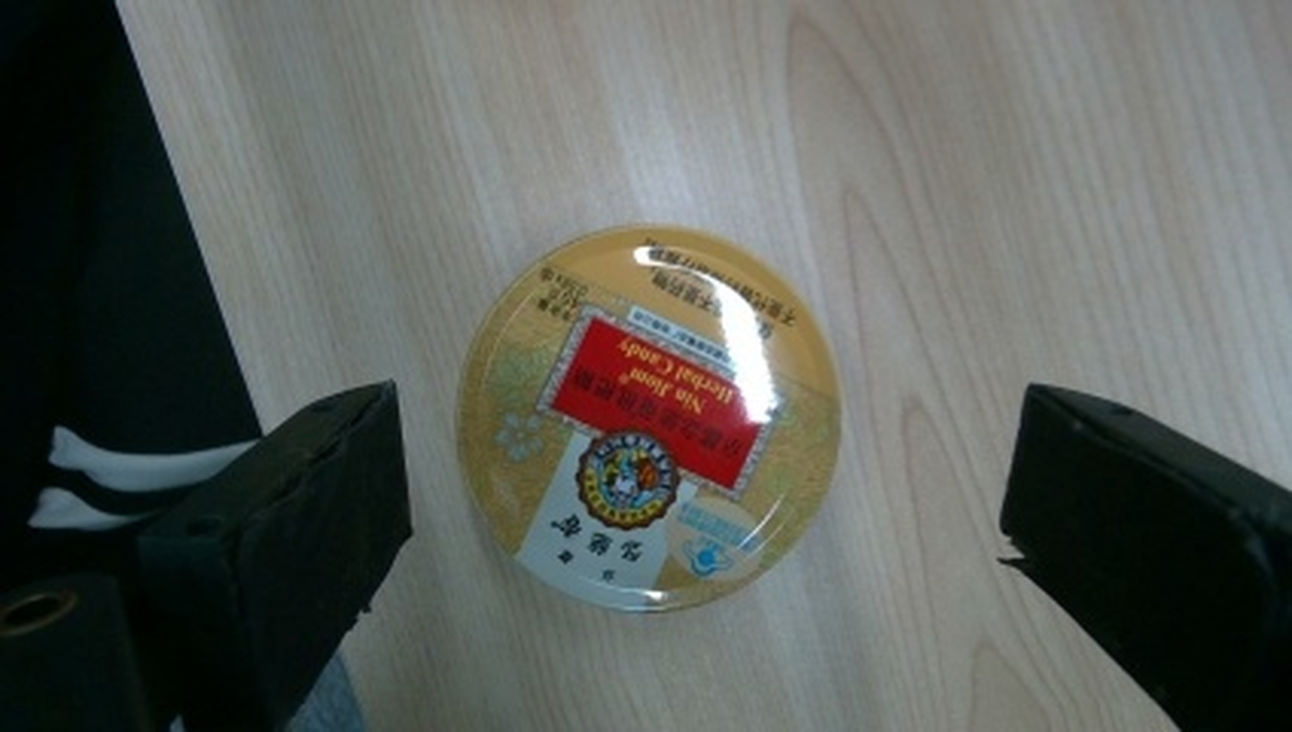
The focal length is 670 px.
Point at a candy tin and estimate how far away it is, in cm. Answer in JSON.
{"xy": [650, 416], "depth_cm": 11.4}
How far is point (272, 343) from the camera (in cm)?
13.3
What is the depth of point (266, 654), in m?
0.061
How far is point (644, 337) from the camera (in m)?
0.114
